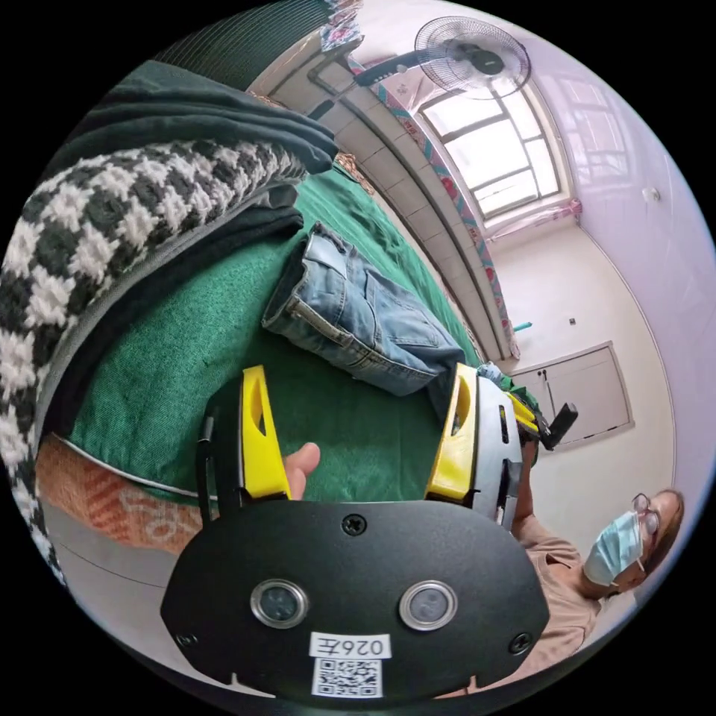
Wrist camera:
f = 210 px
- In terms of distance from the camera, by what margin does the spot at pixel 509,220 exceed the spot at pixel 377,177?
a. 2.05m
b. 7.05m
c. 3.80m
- a.
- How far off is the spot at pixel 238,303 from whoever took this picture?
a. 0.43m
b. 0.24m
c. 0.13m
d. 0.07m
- b.
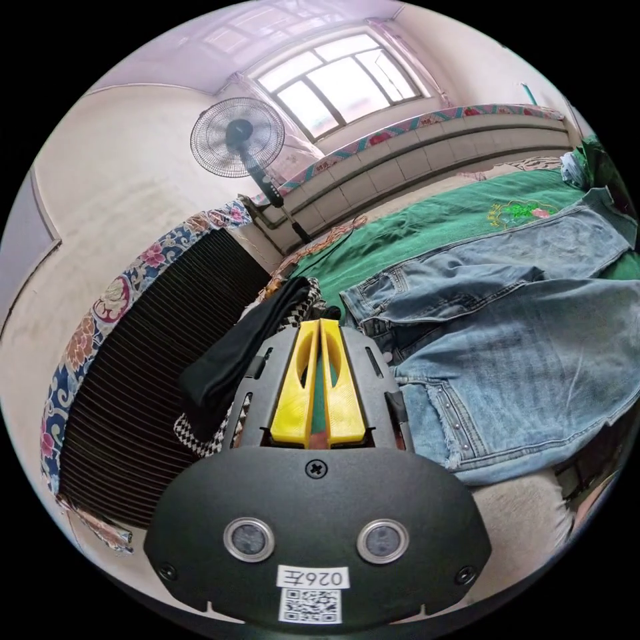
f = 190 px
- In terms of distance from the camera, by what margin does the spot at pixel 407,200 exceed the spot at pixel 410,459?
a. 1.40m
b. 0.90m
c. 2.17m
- b.
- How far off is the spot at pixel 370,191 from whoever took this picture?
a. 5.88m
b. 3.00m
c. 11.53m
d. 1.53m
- d.
